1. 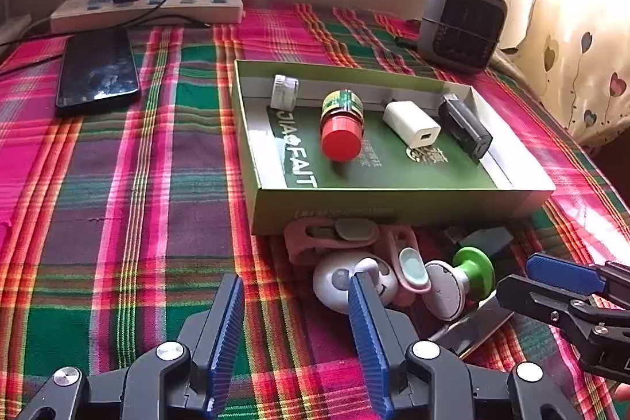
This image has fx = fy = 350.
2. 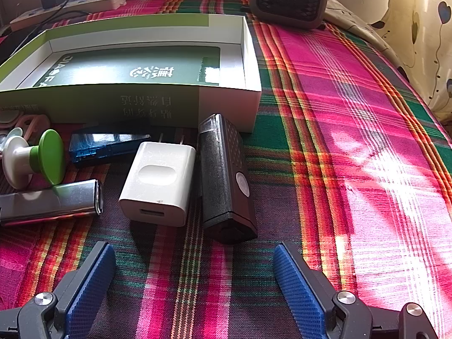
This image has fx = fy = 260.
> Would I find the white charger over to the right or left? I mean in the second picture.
Left.
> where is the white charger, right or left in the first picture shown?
Right.
